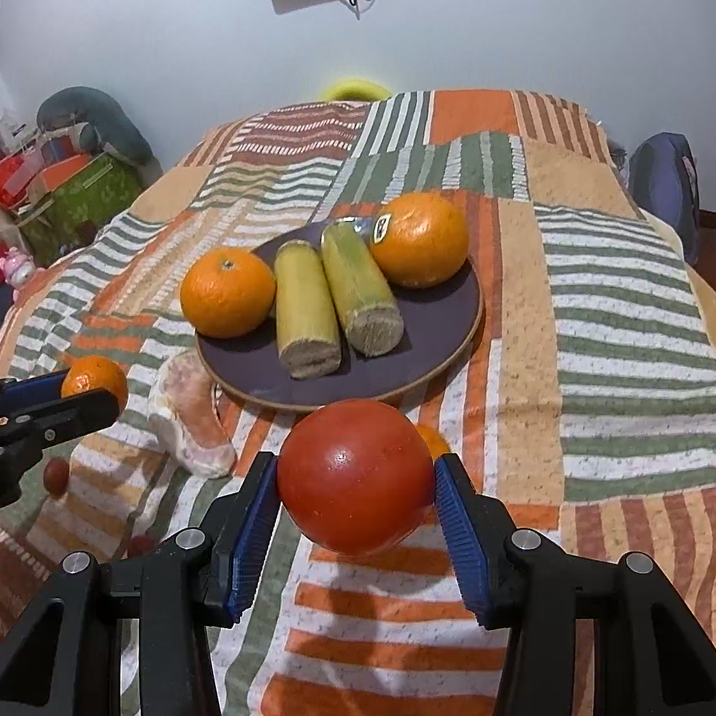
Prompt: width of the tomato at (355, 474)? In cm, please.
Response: 4.5 cm

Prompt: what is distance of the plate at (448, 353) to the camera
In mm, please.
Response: 210 mm

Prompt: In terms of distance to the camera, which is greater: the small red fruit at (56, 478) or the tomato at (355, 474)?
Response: The small red fruit

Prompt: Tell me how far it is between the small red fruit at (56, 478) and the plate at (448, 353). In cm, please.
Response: 26.5 cm

